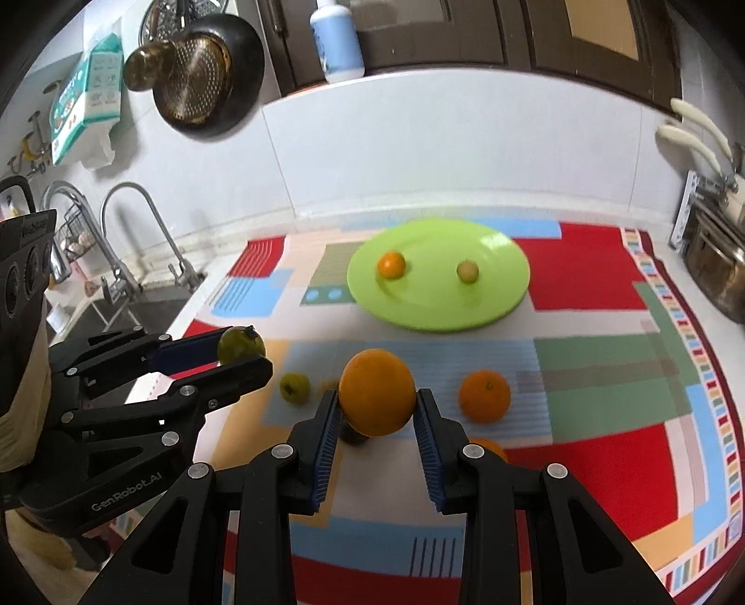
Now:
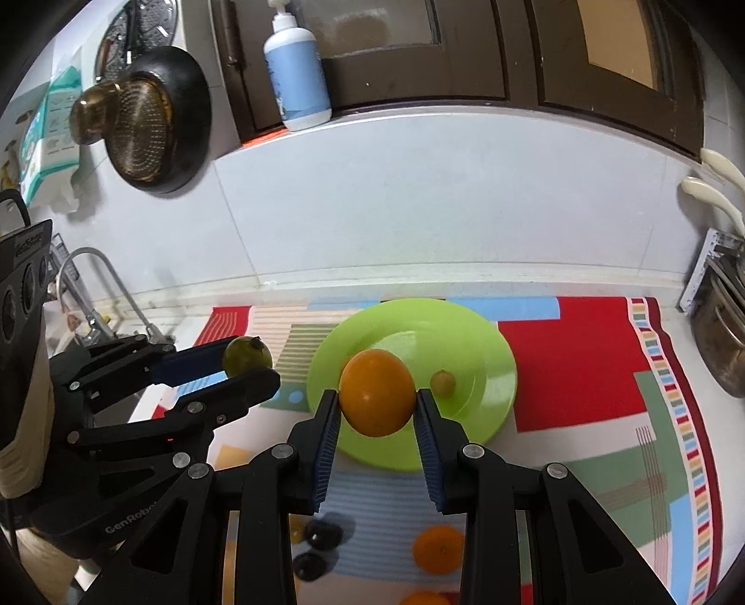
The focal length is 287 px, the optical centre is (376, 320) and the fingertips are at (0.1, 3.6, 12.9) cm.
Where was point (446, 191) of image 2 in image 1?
[460, 132]
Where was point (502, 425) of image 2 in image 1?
[518, 304]
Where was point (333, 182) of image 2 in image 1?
[367, 123]
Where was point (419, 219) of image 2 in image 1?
[438, 154]
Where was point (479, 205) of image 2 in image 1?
[487, 143]
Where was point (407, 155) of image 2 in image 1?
[428, 103]
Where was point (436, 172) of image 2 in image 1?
[452, 117]
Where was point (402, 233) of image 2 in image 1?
[425, 165]
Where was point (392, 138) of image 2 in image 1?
[415, 89]
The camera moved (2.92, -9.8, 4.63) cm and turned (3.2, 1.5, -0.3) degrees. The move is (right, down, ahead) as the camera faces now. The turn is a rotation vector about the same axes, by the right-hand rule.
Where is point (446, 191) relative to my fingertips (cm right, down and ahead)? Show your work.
Same point in image 1: (460, 132)
Lens distortion: too large to triangulate
Depth: about 28.5 cm
Right of the camera: about 7.6 cm
Down from the camera: about -14.1 cm
Offset = (right, down, depth) - fingertips = (7.6, -14.1, 28.5) - (0.1, 3.6, 12.9) = (7.5, -17.7, 15.6) cm
Would closing now pinch that exact spot? no
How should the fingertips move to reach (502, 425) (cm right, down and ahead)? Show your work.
Same point in image 1: (518, 304)
Lens distortion: too large to triangulate
Depth: about 24.2 cm
Right of the camera: about 11.9 cm
Down from the camera: about 10.0 cm
Offset = (right, down, depth) - fingertips = (11.9, 10.0, 24.2) - (0.1, 3.6, 12.9) = (11.8, 6.4, 11.3) cm
Would closing now pinch that exact spot? no
